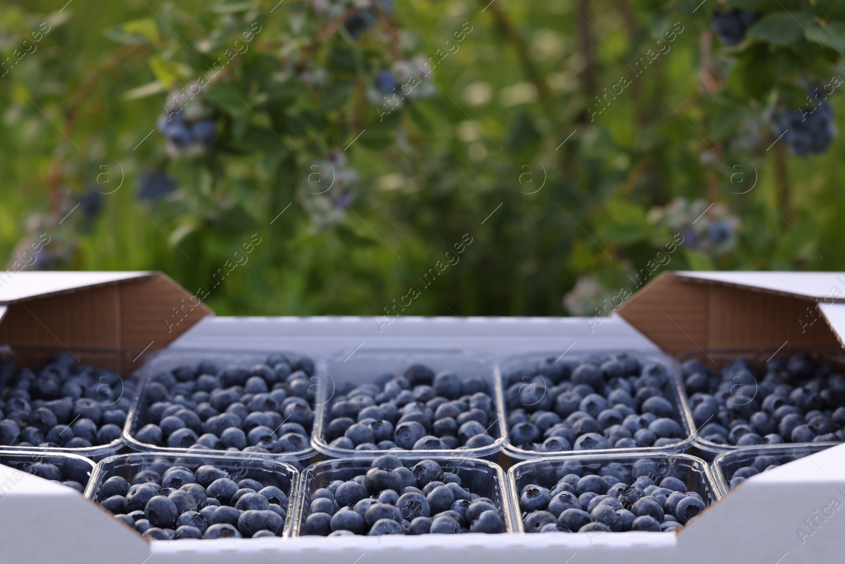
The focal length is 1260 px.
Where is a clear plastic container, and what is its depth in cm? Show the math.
Location: (460, 466)
Edge pixels: (300, 484), (506, 481)
Size in the image = √((506 - 300)² + (484 - 481)²) = 206 px
Real size ≈ 12.5 cm
Distance from the camera = focal length · real size / size in the image = 1260 · 12.5 / 206 = 76.5 cm
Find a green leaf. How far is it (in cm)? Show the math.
Location: (781, 28)
Edge pixels: (748, 32), (812, 19)
Size in the image = √((812 - 748)² + (32 - 19)²) = 65 px
Real size ≈ 4.6 cm
Distance from the camera = focal length · real size / size in the image = 1260 · 4.6 / 65 = 89.2 cm
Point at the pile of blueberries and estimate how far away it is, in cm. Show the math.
Location: (401, 503)
Edge pixels: (311, 503), (497, 508)
Size in the image = √((497 - 311)² + (508 - 503)²) = 186 px
Real size ≈ 10.8 cm
Distance from the camera = focal length · real size / size in the image = 1260 · 10.8 / 186 = 73.2 cm
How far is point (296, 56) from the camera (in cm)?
99.6
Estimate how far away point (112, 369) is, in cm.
89.3
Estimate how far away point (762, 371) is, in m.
0.88
